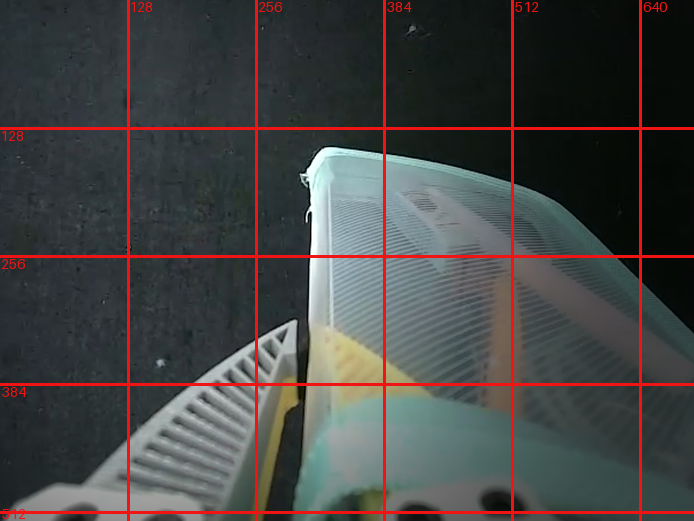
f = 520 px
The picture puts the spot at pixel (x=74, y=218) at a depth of 20.1 cm.
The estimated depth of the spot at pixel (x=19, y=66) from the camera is 19.3 cm.
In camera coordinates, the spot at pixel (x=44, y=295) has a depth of 20.6 cm.
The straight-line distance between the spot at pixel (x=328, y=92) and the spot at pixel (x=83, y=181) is 10.0 cm.
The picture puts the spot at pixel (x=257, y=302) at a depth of 21.2 cm.
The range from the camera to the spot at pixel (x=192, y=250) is 20.6 cm.
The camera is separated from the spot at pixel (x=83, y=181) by 19.9 cm.
